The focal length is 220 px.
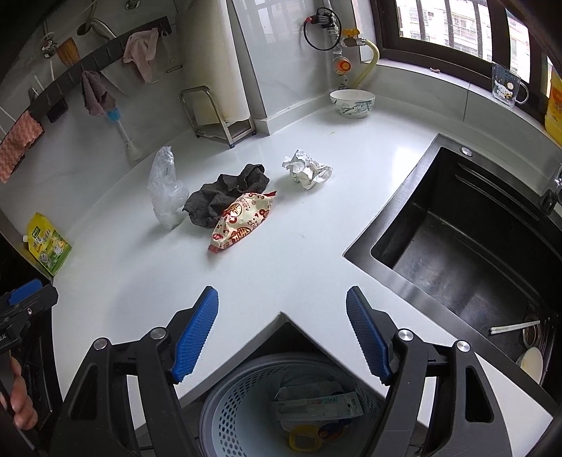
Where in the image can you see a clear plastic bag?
(165, 190)

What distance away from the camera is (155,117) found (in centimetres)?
46.3

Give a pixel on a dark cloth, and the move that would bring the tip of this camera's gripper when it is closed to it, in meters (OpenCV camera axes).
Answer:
(225,195), offset (-0.089, -0.104, 0.190)

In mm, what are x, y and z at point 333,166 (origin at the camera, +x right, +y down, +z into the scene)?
(88, -126, 352)

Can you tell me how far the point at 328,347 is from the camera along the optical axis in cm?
18.8

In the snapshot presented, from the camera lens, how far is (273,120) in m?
0.456

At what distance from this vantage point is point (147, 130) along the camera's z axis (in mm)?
470

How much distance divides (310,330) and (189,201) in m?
0.256

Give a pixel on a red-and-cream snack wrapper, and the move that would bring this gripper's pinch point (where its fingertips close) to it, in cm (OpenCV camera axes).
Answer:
(242, 220), offset (-5.3, -6.2, 15.3)

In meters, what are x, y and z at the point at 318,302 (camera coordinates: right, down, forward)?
(0.038, 0.066, 0.219)

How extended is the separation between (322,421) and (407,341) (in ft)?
1.327

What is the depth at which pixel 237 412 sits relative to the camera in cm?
27.5

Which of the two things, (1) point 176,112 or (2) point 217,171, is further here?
(1) point 176,112

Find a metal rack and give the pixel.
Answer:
(218, 116)

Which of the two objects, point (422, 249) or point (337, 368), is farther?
point (422, 249)

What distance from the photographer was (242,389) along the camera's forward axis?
0.275 metres

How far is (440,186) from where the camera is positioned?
407 millimetres

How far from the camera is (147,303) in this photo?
25.7 centimetres

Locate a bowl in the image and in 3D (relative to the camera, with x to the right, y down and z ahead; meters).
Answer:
(352, 103), at (0.163, -0.316, 0.409)

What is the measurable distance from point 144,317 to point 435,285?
54.2cm

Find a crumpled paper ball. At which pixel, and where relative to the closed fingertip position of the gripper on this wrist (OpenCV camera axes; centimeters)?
[307,169], offset (3.7, -14.1, 17.9)

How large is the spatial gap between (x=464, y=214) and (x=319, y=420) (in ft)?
1.869

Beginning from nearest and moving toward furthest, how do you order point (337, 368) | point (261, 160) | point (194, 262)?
point (337, 368)
point (194, 262)
point (261, 160)
